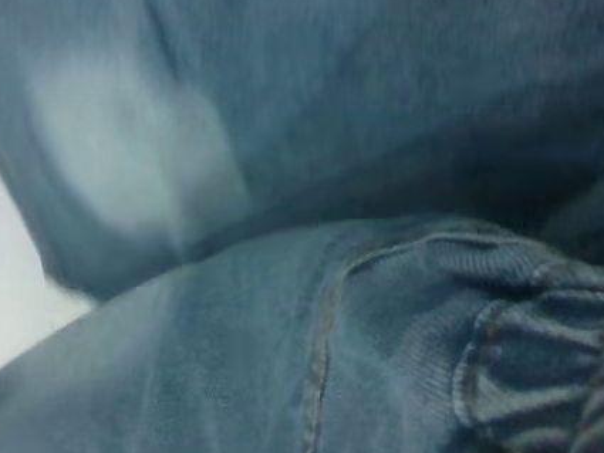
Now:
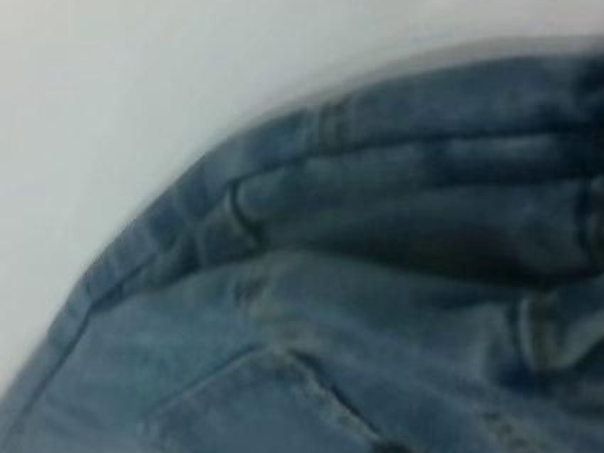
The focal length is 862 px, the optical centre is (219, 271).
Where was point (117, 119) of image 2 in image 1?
out of view
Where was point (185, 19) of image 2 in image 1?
out of view
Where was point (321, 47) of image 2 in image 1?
out of view
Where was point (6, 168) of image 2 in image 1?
out of view
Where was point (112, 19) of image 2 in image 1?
out of view
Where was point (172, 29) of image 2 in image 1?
out of view
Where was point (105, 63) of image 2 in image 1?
out of view
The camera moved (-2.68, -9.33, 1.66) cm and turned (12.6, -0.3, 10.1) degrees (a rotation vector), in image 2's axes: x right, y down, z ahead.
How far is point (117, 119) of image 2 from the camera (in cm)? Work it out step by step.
In image 1: out of view, so can't triangulate
Depth ≈ 22.7 cm
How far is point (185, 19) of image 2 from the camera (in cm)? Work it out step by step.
In image 1: out of view, so can't triangulate
Depth ≈ 19.4 cm
